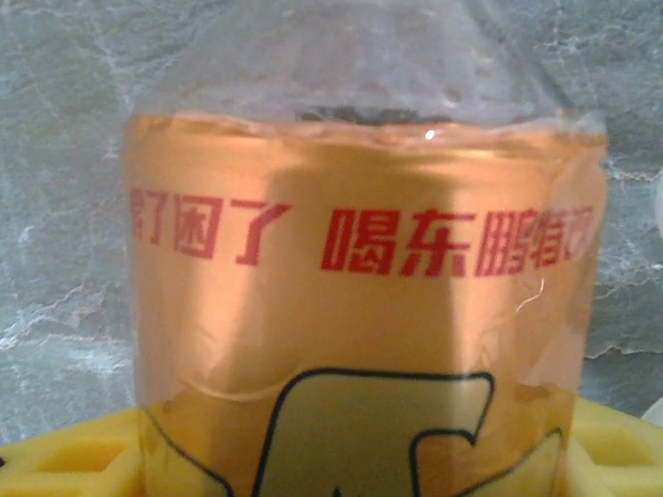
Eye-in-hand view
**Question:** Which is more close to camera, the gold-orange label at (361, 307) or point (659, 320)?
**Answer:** Closer: the gold-orange label at (361, 307)

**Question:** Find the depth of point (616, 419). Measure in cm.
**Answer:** Approximately 7.6 cm.

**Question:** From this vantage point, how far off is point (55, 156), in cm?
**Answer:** Approximately 10.5 cm.

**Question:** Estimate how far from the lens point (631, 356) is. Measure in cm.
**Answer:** I'd estimate 10.6 cm.

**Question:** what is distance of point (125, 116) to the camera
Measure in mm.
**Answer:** It's 102 mm away.

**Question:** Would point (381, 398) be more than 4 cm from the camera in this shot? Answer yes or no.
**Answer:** Yes

